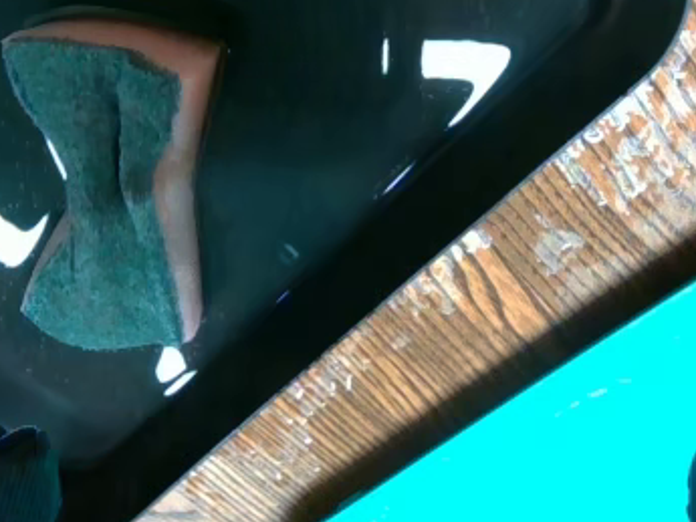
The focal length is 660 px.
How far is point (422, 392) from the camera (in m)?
0.254
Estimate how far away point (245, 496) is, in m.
0.268
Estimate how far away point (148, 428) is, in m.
0.242
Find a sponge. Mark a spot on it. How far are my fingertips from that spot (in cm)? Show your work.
Where the fingertips would meet: at (369, 466), depth ≈ 9.5 cm
Sponge: at (111, 79), depth ≈ 16.1 cm
Ahead = object depth − fingertip depth = 16.1 − 9.5 = 6.6 cm
Right of the fingertips ≈ -6.4 cm
Down from the fingertips ≈ -7.2 cm
Distance = √(ahead² + right² + down²) = √(6.6² + (-6.4)² + (-7.2)²) = 11.7 cm
